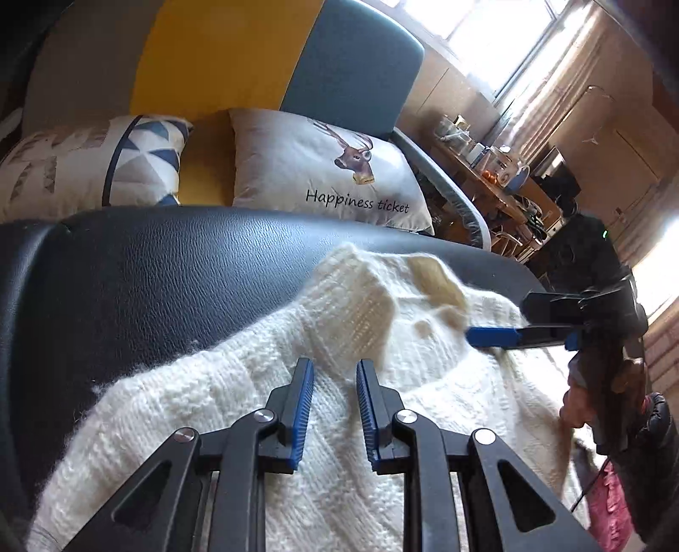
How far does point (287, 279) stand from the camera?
165 millimetres

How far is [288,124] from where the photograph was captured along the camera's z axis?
458 mm

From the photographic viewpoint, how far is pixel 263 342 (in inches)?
4.99

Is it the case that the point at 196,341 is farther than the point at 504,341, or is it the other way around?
the point at 504,341

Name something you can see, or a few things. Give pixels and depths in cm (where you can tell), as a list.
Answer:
- triangle-pattern cushion [93,166]
- cream knitted sweater [238,408]: 10.2 cm
- cluttered table [501,178]
- deer cushion [331,170]: 47.6 cm

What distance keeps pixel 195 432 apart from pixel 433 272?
0.639 ft

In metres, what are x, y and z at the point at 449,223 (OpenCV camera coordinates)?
(0.510, -0.322, 1.055)

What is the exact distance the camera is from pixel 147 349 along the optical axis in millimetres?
101

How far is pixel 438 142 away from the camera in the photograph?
951 millimetres

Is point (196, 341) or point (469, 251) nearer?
point (196, 341)

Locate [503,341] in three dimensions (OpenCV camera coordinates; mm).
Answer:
(145, 39, 189)

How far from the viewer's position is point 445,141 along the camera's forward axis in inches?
37.01

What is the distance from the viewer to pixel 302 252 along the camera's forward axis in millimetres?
185

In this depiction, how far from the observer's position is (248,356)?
4.66 inches

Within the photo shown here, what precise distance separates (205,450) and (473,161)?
1.247 metres

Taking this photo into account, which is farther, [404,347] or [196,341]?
[404,347]

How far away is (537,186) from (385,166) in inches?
69.79

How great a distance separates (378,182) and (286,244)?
0.438 meters
